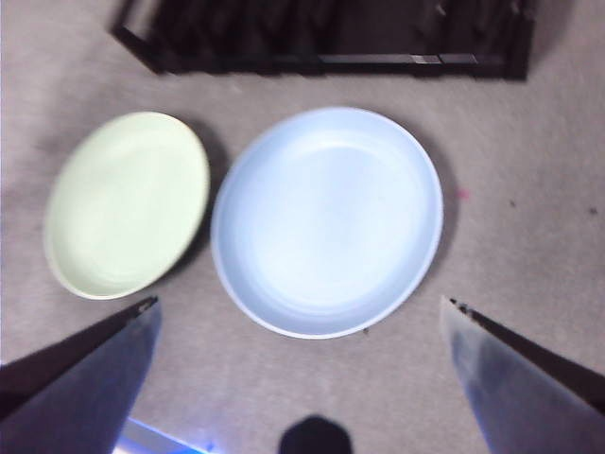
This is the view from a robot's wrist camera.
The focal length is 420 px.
range to point <231, 61>:
44.6 cm
point <301, 242> distance from lens:
38.0 cm
estimated depth of point <124, 294>:
40.2 cm
